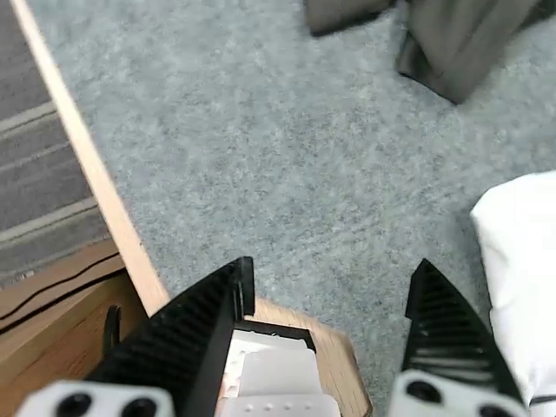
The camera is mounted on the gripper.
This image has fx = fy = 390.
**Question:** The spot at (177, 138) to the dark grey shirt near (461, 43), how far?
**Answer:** 16.4cm

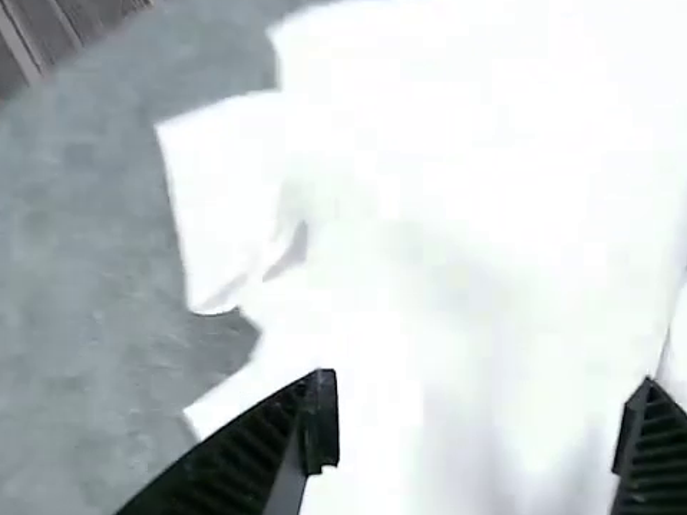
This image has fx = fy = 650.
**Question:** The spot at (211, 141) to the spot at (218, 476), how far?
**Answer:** 14.9cm

